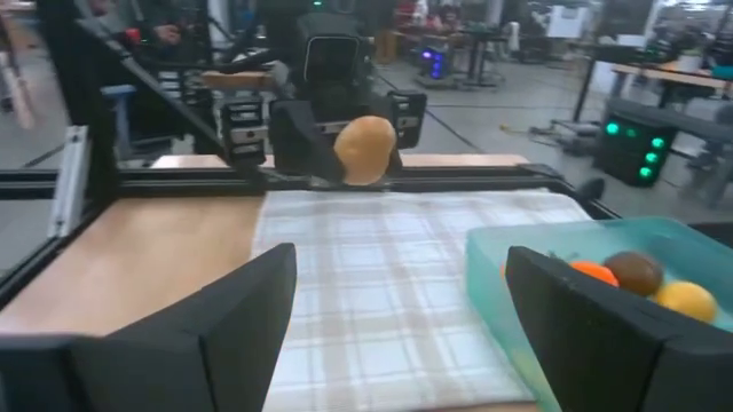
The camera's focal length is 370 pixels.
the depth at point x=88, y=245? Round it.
Close to 44 cm.
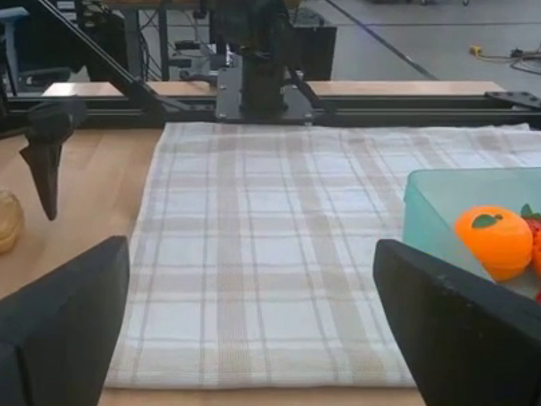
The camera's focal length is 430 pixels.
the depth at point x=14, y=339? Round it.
Close to 6 cm.
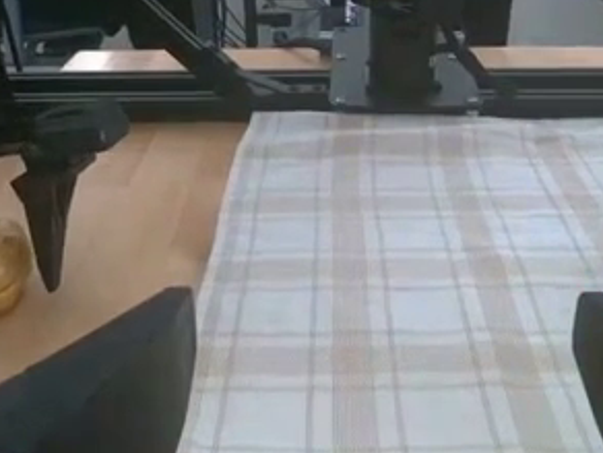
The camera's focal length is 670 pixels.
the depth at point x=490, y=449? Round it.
Close to 28 cm.
